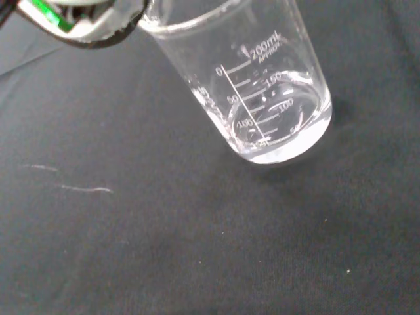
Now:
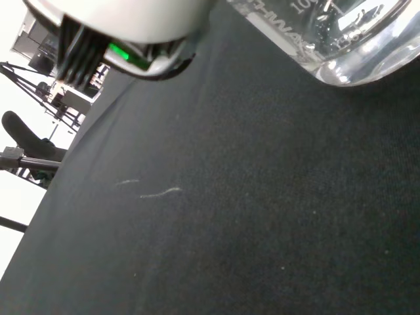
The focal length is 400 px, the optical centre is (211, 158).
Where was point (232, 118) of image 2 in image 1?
[162, 148]
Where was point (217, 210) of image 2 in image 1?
[149, 216]
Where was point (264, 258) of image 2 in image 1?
[187, 254]
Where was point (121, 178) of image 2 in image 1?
[32, 161]
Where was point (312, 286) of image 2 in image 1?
[218, 274]
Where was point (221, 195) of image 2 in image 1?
[152, 206]
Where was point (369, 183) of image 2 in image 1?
[255, 223]
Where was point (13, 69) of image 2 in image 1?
out of view
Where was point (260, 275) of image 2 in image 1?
[184, 265]
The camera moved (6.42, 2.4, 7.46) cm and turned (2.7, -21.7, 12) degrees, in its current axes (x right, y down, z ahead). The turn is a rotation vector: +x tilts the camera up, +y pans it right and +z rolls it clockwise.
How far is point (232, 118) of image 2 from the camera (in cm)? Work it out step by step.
In image 1: (162, 148)
Lens distortion: small
Without the rotation = (162, 148) rotated by (-2.7, 21.7, -12) degrees = (316, 161)
Parallax in x = 316 - 232 = 84 px
Pixels from centre = 316 - 211 = 105 px
Depth = (focal length * move right - pixels from centre * move ahead) / parallax = (400 * 6.42 - 105 * 7.46) / 84 = (2568 - 783.3) / 84 = 1784.7 / 84 = 21.2 cm
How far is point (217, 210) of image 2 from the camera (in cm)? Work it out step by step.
In image 1: (149, 216)
Lens distortion: small
Without the rotation = (149, 216) rotated by (-2.7, 21.7, -12) degrees = (318, 233)
Parallax in x = 318 - 217 = 101 px
Pixels from centre = 318 - 211 = 107 px
Depth = (focal length * move right - pixels from centre * move ahead) / parallax = (400 * 6.42 - 107 * 7.46) / 101 = (2568 - 798.22) / 101 = 1769.78 / 101 = 17.5 cm
